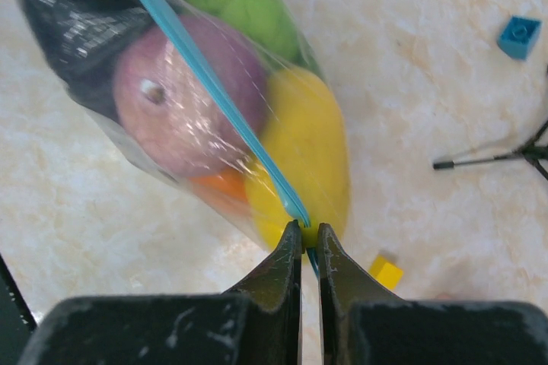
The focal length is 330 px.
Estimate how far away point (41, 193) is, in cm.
30.6
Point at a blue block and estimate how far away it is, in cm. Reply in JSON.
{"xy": [518, 37], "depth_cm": 35.5}
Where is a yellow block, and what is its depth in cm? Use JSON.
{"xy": [383, 271], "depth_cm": 35.8}
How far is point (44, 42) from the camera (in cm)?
14.5
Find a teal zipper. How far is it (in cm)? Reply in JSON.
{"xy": [169, 23], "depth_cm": 12.2}
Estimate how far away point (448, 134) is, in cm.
37.7
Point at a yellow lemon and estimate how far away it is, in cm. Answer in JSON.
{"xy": [303, 134], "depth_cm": 15.1}
